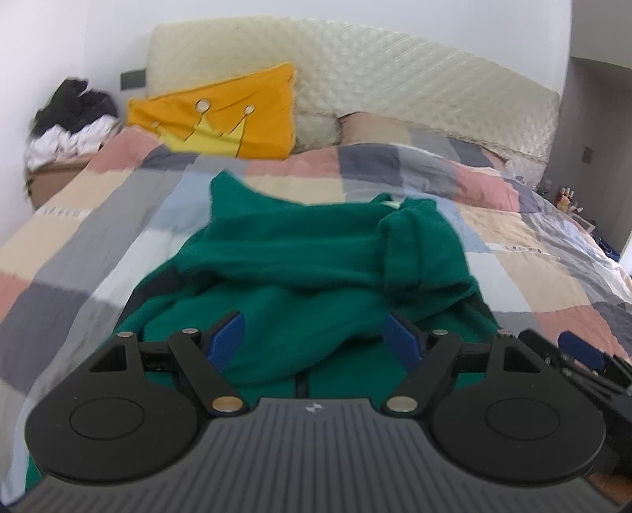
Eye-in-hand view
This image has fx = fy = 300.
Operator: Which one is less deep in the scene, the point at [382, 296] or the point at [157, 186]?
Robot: point at [382, 296]
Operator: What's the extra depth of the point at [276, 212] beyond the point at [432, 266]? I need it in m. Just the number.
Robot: 0.113
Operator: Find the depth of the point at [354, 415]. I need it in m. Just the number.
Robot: 0.057
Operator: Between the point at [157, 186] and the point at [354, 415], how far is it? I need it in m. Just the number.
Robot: 0.740
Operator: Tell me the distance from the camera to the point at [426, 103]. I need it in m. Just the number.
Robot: 0.981
